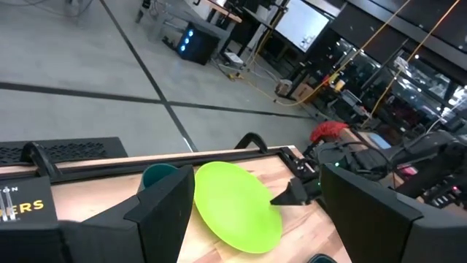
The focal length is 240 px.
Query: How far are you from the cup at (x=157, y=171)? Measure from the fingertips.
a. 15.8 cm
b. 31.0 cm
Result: b
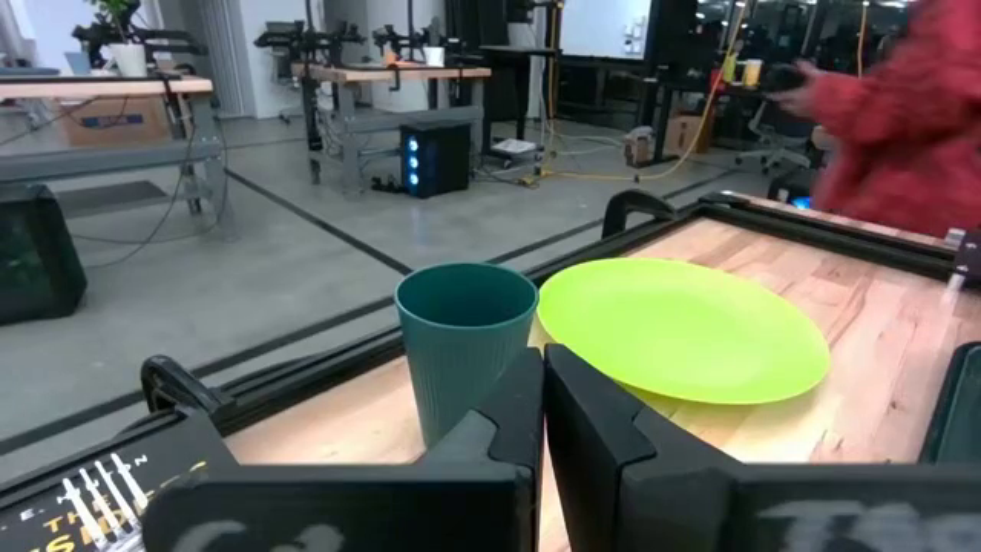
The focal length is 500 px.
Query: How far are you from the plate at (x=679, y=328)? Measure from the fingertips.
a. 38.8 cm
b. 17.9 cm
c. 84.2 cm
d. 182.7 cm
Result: a
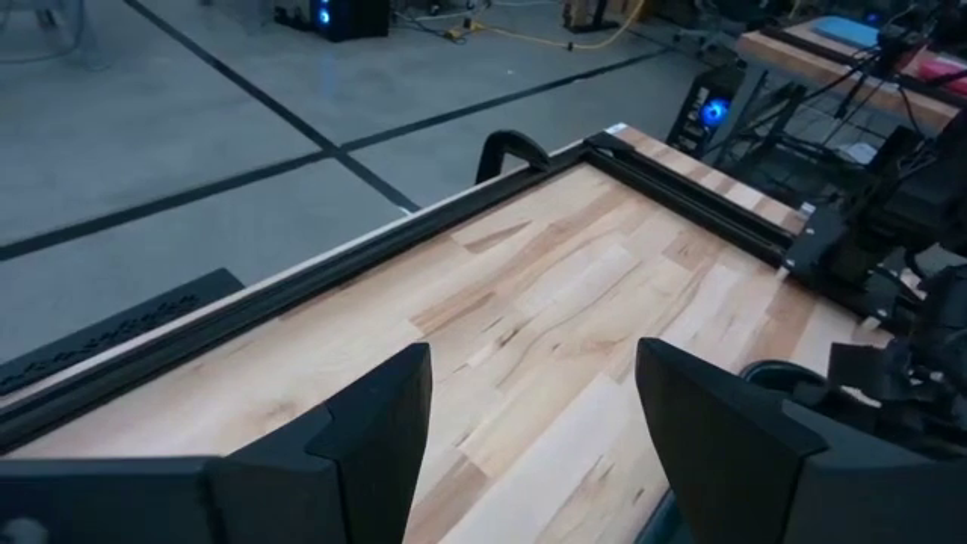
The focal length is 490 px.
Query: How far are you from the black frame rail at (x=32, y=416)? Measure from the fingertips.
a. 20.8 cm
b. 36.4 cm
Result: b
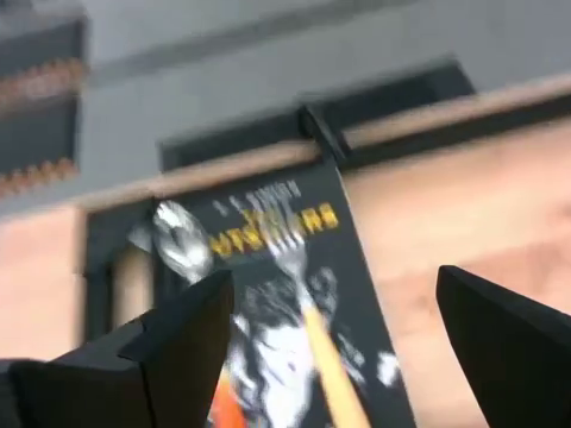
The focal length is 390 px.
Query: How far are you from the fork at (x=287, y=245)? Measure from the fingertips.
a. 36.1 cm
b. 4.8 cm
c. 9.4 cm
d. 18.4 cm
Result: d
